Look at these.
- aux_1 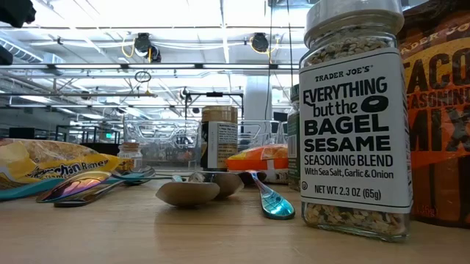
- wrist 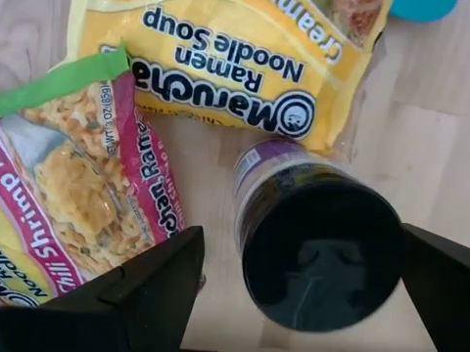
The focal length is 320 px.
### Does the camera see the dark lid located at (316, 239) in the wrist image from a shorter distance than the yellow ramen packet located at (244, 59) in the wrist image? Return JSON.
{"result": true}

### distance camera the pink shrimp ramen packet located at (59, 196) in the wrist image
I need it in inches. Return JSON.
{"result_in": 5.7}

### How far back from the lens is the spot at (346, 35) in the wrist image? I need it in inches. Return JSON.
{"result_in": 5.8}

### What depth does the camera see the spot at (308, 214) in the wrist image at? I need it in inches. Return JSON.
{"result_in": 3.3}

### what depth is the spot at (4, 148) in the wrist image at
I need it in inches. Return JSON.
{"result_in": 5.8}

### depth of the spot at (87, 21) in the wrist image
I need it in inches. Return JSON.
{"result_in": 5.8}

